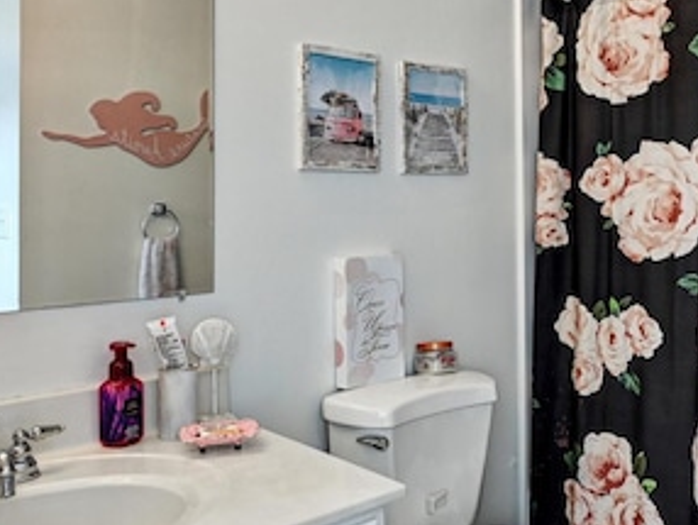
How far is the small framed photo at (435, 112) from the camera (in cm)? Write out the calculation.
Edges: (435, 65), (435, 176)
Physical span ≈ 29.2 cm
Span in the image = 176 - 65 = 111 px
Focal length ≈ 750 px
Distance from the camera = focal length × physical span / span in the image = 750 × 29.2 / 111 = 197.3 cm
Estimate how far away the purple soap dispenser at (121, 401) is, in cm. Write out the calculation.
Edges: (121, 340), (121, 448)
Physical span ≈ 19.3 cm
Span in the image = 448 - 340 = 108 px
Distance from the camera = focal length × physical span / span in the image = 750 × 19.3 / 108 = 134.0 cm
